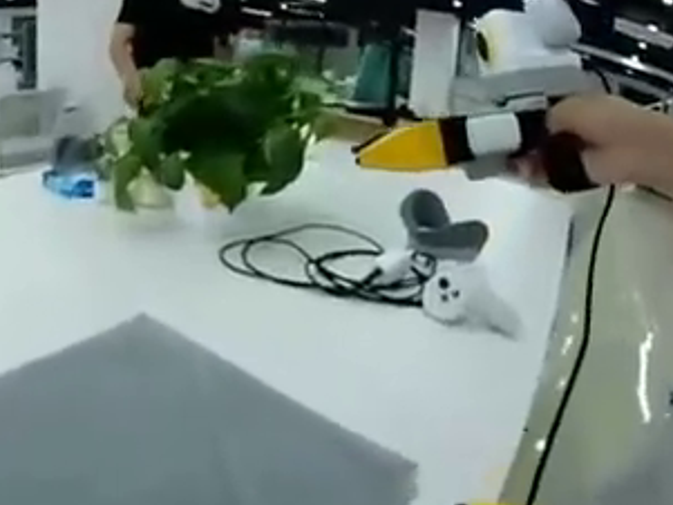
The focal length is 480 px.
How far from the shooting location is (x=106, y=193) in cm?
81.6

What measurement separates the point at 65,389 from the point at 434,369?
0.368 metres

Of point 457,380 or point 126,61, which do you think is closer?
point 457,380

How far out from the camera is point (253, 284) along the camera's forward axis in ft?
1.981

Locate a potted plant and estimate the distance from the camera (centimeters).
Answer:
(211, 132), 65.1 centimeters

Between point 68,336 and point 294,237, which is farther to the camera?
point 294,237

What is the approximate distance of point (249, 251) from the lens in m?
0.699

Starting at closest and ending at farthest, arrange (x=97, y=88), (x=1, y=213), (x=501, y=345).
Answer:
1. (x=501, y=345)
2. (x=1, y=213)
3. (x=97, y=88)

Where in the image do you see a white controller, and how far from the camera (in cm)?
(450, 273), 60.5 cm

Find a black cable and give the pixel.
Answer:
(311, 262)

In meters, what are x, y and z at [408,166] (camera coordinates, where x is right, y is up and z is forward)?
(0.042, 0.049, 0.269)

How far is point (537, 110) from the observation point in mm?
282

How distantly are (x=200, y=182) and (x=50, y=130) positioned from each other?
8.014 feet

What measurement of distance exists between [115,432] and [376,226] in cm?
65.7

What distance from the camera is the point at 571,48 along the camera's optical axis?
284mm

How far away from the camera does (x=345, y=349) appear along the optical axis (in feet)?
1.633

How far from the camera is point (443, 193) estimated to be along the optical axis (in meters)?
1.269

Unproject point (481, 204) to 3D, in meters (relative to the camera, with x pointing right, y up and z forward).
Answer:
(0.392, 0.131, 1.225)

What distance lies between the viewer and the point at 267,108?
672 mm

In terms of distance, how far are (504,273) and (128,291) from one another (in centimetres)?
60.1
